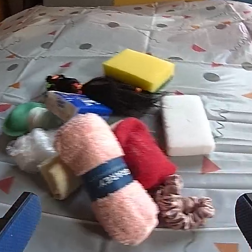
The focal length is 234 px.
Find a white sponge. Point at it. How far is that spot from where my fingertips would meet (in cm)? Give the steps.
Where the fingertips would meet: pixel (139, 189), depth ≈ 12.9 cm
White sponge: pixel (187, 124), depth ≈ 28.9 cm
Ahead = object depth - fingertip depth = 28.9 - 12.9 = 16.0 cm
Right of the fingertips ≈ 6.2 cm
Down from the fingertips ≈ -3.8 cm
Distance = √(ahead² + right² + down²) = √(16.0² + 6.2² + (-3.8)²) = 17.6 cm
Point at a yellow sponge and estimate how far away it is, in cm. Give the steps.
Position in the image: (139, 68)
Edge pixels: (108, 59), (170, 80)
Span in the image = √((170 - 108)² + (80 - 59)²) = 65 px
Actual span ≈ 11.1 cm
Depth = focal length × actual span / span in the image = 234 × 11.1 / 65 = 40.0 cm
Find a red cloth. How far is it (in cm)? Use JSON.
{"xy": [143, 153], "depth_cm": 23.7}
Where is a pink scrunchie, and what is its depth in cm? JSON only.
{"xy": [181, 210], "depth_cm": 20.9}
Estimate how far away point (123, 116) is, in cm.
33.0
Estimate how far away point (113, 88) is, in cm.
32.6
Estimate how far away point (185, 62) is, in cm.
44.4
